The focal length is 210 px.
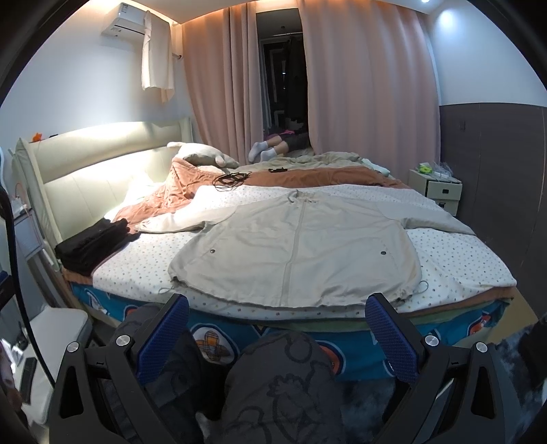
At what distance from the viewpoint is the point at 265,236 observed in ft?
1.848

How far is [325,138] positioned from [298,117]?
54.3 centimetres

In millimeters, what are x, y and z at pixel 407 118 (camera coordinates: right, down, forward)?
(1220, -1062, 1455)

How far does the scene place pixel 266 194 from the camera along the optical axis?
1.097 meters

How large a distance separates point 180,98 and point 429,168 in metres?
2.539

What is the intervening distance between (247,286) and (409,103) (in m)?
2.103

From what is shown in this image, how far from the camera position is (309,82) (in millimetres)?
1501

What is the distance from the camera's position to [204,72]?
5.174 ft

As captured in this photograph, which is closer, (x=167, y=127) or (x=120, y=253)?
(x=120, y=253)

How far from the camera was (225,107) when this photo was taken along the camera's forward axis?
5.657 feet

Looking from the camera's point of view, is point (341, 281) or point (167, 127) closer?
point (341, 281)

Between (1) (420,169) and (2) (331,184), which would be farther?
(1) (420,169)

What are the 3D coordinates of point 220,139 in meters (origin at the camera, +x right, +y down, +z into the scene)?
(-0.538, -0.926, 1.890)

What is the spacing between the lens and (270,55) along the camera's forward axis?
212.4 centimetres

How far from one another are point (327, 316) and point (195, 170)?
1.267 m

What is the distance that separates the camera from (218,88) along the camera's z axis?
5.394ft

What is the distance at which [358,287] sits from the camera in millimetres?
342

